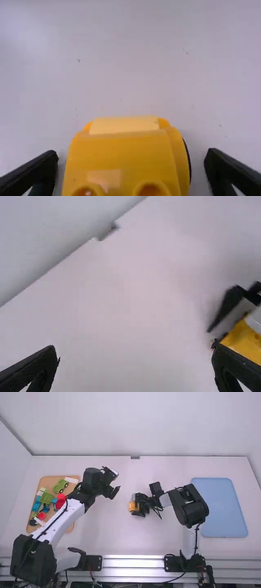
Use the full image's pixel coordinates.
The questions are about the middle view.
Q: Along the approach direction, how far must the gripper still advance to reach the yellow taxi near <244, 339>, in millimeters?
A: 98 millimeters
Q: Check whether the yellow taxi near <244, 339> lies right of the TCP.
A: Yes
